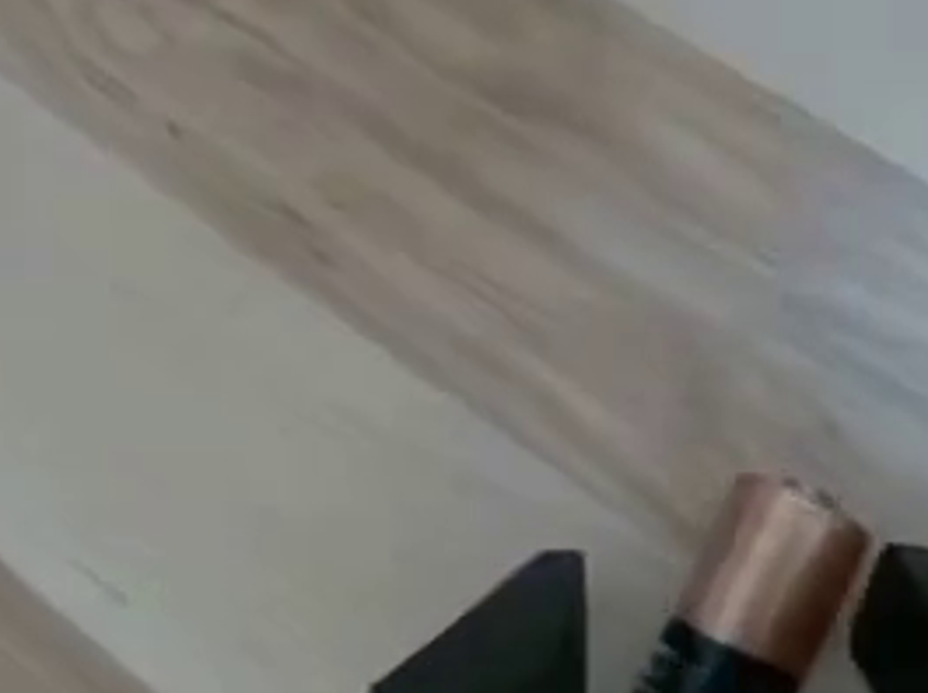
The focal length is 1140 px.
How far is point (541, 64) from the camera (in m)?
0.111
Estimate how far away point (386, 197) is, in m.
0.111
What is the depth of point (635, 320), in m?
0.106
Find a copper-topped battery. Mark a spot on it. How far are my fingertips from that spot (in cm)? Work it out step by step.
Where the fingertips would meet: pixel (738, 598), depth ≈ 10.9 cm
Copper-topped battery: pixel (789, 547), depth ≈ 9.6 cm
Forward = object depth - fingertip depth = 9.6 - 10.9 = -1.3 cm
Right of the fingertips ≈ 0.3 cm
Down from the fingertips ≈ -0.7 cm
Straight-line distance = sqrt(forward^2 + right^2 + down^2) = sqrt((-1.3)^2 + 0.3^2 + (-0.7)^2) = 1.5 cm
